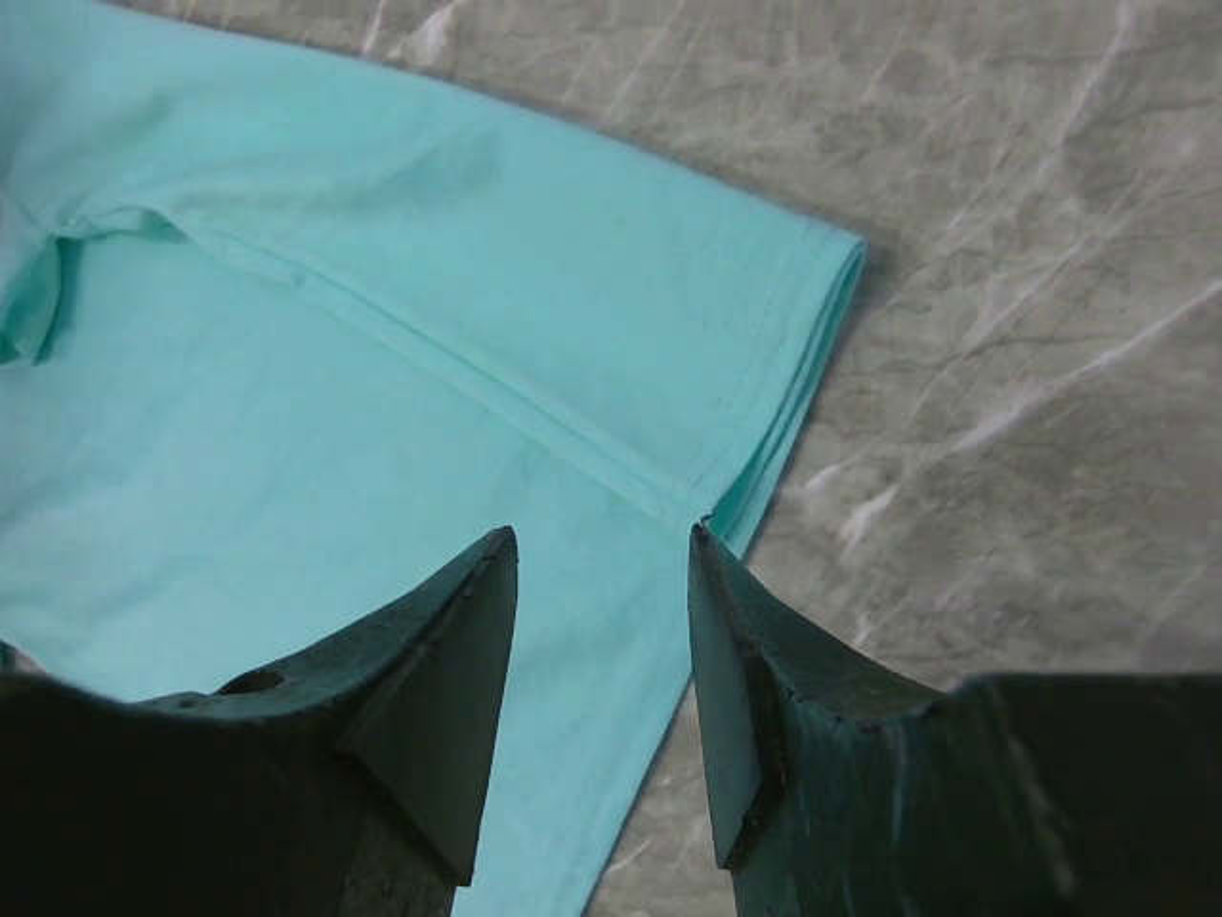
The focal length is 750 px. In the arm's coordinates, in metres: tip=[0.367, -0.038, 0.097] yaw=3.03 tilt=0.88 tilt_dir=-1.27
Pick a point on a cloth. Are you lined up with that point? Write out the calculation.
Cloth: at (346, 316)
Where the gripper would land, going straight down: (728, 496)
Error right in the image ≈ -0.155 m
Error up in the image ≈ 0.059 m
Image right, in the arm's axes = (cos(yaw), sin(yaw)) = (cos(3.03), sin(3.03)) = (-0.994, 0.111)
Image up, in the arm's axes = (-sin(yaw), cos(yaw)) = (-0.111, -0.994)
Move = error right × image right + error up × image up = -0.155 × (-0.994, 0.111) + 0.059 × (-0.111, -0.994) = (0.148, -0.076) m
Goal = tip + move = (0.367, -0.038) + (0.148, -0.076) = (0.515, -0.114) m
Length of the move = √(0.148² + (-0.076)²) = 0.166 m
Lined up (within 0.02 m)? 0.166 ≥ 0.02, so no
